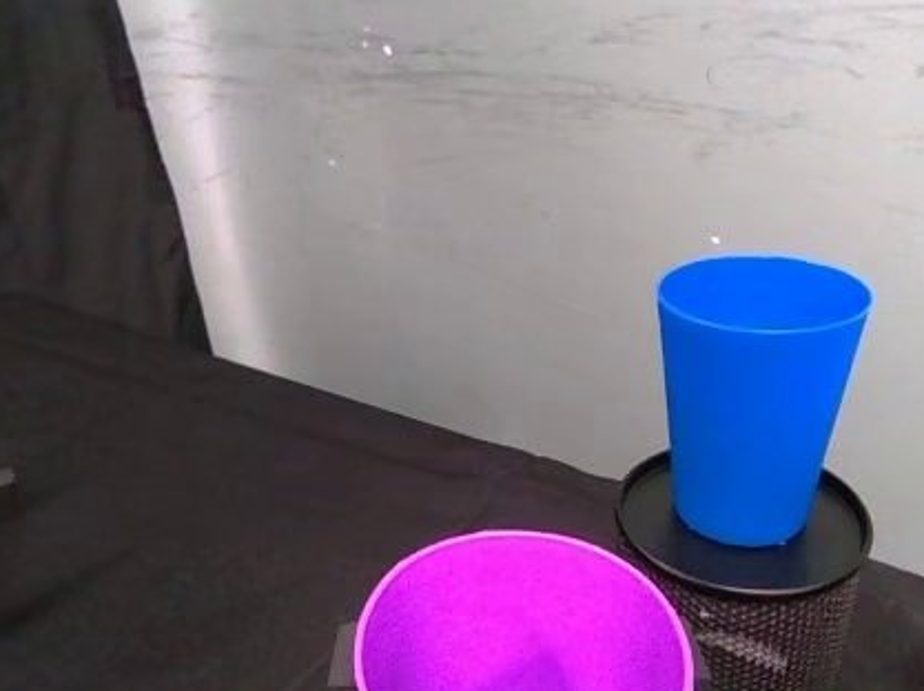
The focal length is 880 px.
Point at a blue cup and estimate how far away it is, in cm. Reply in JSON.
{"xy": [758, 333], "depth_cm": 24.0}
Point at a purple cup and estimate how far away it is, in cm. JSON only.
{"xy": [524, 665], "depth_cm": 16.0}
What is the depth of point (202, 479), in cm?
50.9
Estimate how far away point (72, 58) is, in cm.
84.1
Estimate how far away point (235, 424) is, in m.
0.56
